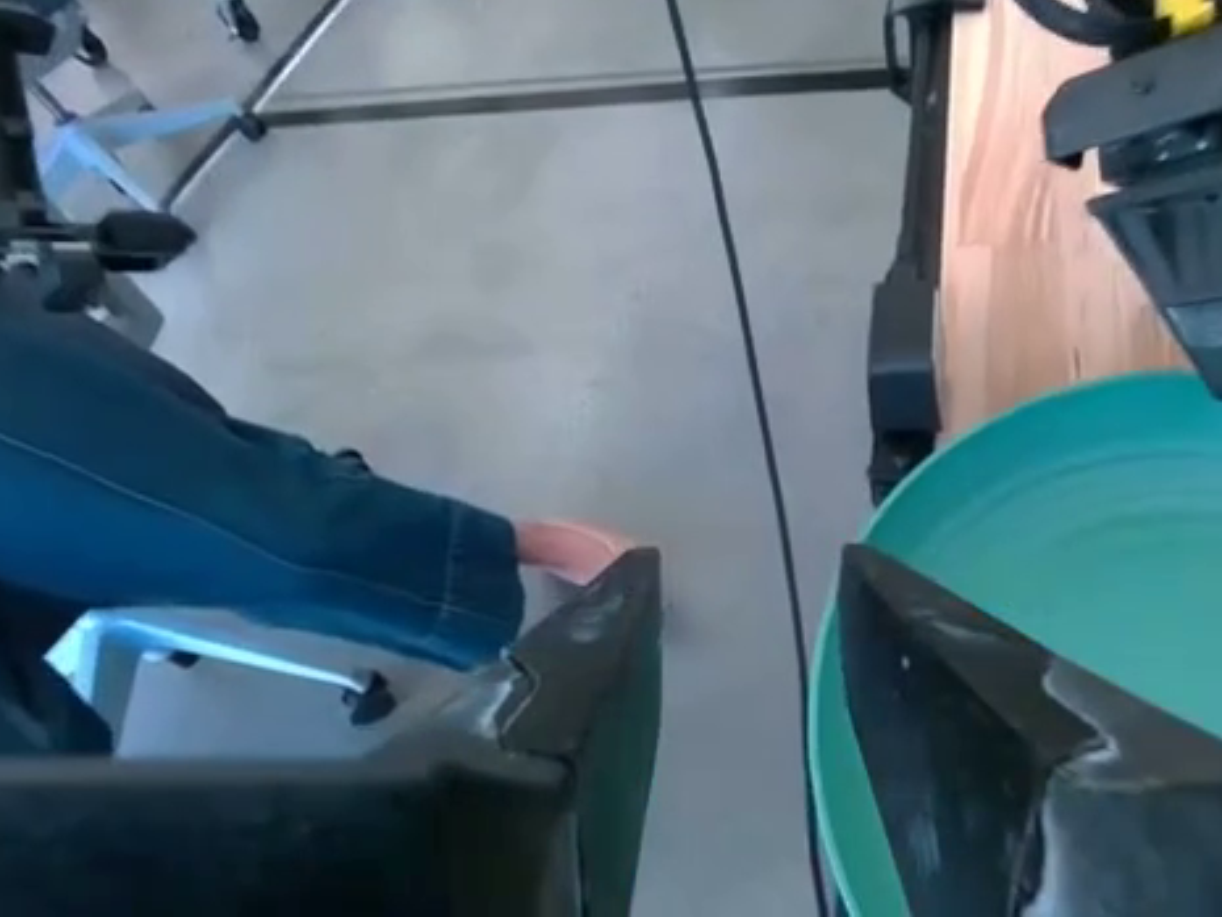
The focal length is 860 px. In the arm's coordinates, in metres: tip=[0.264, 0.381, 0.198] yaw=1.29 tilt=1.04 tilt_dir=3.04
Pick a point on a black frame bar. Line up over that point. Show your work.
Black frame bar: pixel (902, 366)
Where the gripper would land: (896, 867)
Offset right in the image ≈ 0.031 m
Offset up in the image ≈ 0.158 m
Image right, in the arm's axes = (cos(yaw), sin(yaw)) = (cos(1.29), sin(1.29)) = (0.277, 0.961)
Image up, in the arm's axes = (-sin(yaw), cos(yaw)) = (-0.961, 0.277)
Move = offset right × image right + offset up × image up = 0.031 × (0.277, 0.961) + 0.158 × (-0.961, 0.277) = (-0.143, 0.074) m
New position = tip + move = (0.264, 0.381) + (-0.143, 0.074) = (0.121, 0.455) m
Length of the move = √((-0.143)² + 0.074²) = 0.161 m
Lined up already (within 0.02 m)? 0.161 ≥ 0.02, so no
